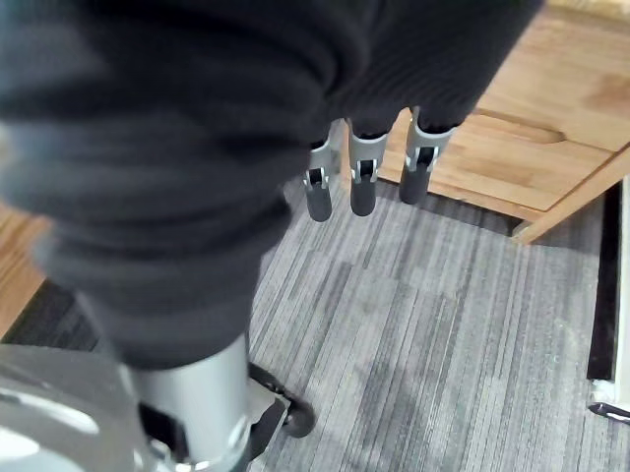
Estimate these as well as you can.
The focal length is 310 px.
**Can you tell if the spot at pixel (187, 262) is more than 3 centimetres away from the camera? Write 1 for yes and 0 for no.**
1

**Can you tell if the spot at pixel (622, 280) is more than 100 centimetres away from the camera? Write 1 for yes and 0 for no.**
0

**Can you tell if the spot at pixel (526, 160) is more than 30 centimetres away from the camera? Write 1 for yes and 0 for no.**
1

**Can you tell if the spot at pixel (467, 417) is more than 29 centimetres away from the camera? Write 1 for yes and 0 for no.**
1

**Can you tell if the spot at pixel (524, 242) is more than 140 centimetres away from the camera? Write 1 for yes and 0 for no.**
0

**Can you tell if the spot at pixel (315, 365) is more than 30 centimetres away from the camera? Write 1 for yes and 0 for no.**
1

